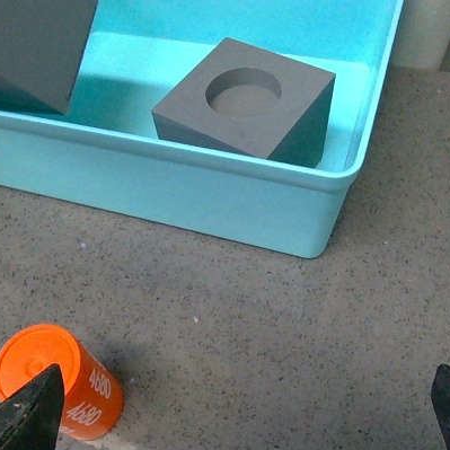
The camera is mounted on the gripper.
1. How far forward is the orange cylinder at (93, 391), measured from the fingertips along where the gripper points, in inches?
3.8 in or so.
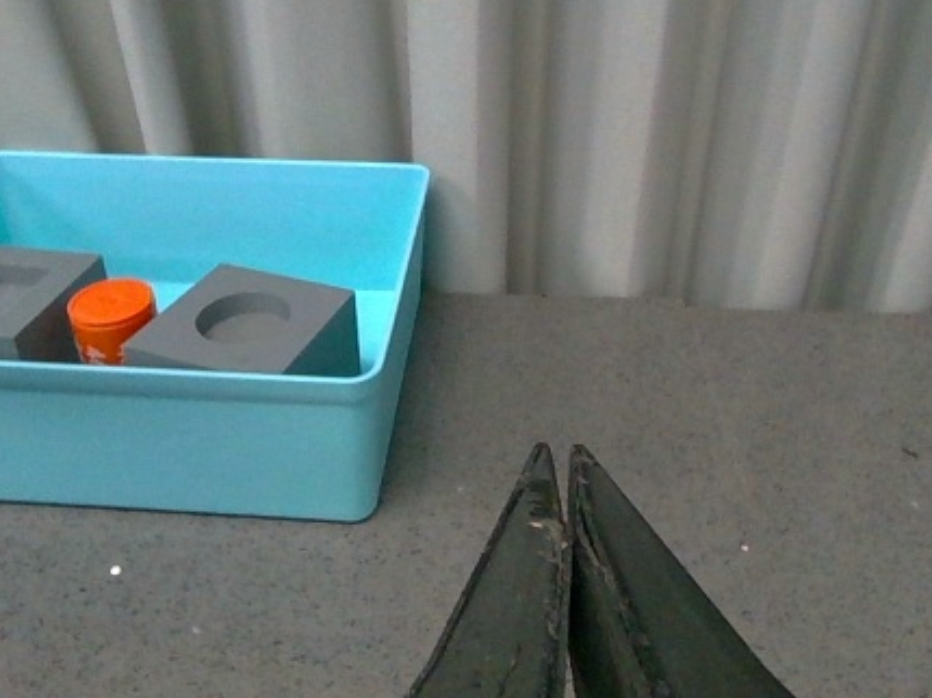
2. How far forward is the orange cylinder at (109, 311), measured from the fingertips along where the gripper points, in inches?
12.4 in or so.
